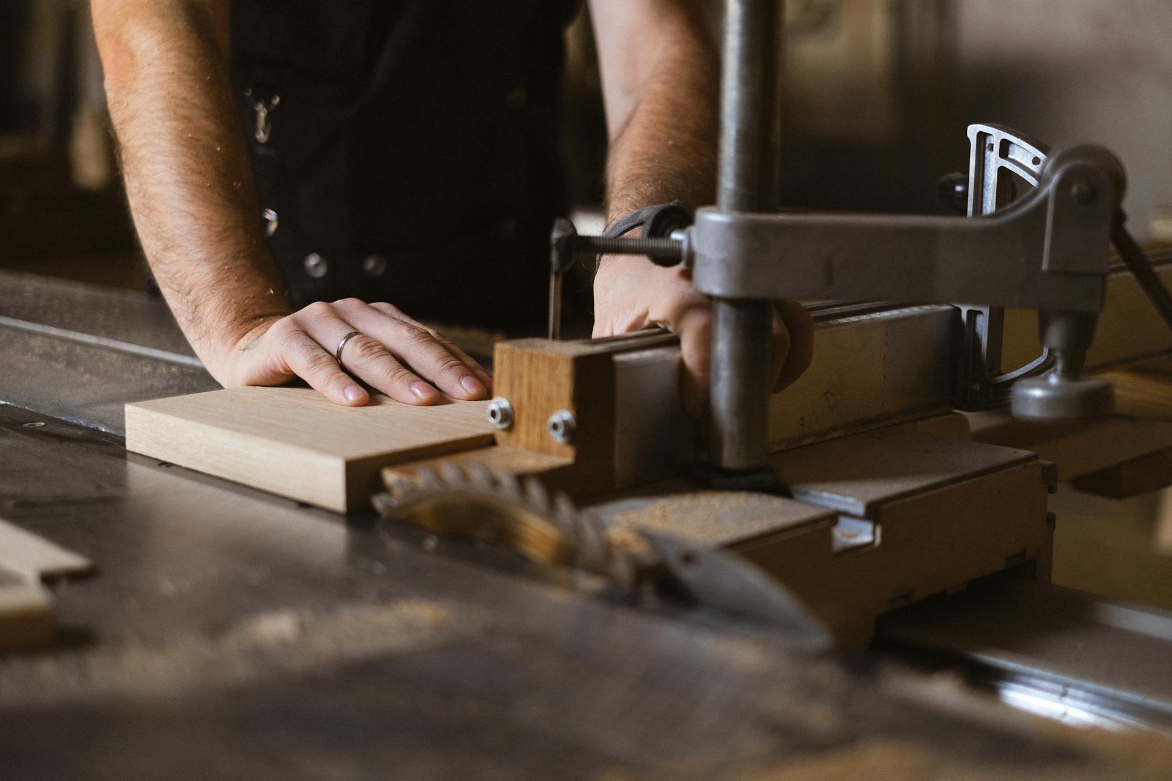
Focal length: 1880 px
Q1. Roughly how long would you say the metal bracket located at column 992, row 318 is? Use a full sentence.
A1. Measured along its longest side, the metal bracket located at column 992, row 318 is about 6.8in.

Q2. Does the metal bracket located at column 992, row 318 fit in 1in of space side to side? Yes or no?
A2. no

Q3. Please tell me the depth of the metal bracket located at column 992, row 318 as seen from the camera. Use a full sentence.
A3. The camera is separated from the metal bracket located at column 992, row 318 by 45.9in.

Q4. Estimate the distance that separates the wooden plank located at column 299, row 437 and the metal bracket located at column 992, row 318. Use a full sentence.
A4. The actual distance between the wooden plank located at column 299, row 437 and the metal bracket located at column 992, row 318 is close to 17.1in.

